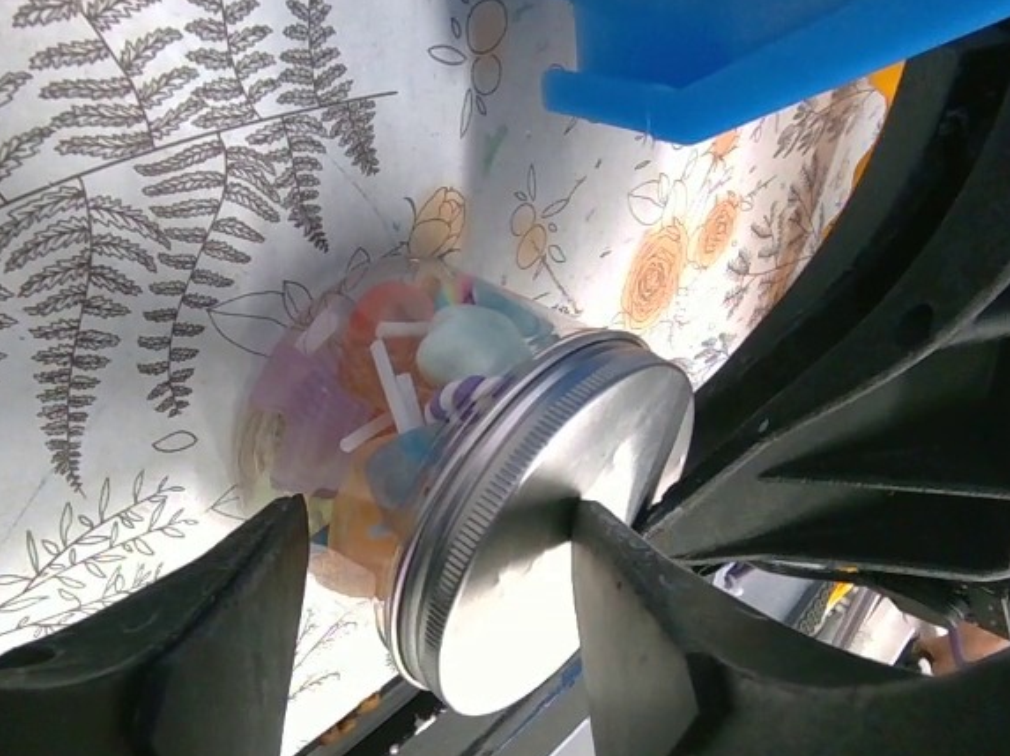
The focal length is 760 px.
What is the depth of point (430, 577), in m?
0.124
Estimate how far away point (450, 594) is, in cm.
12.4
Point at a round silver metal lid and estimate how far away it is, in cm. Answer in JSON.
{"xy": [586, 434], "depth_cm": 13.4}
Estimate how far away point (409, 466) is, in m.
0.134
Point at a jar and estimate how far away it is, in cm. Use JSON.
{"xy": [455, 413], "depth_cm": 13.4}
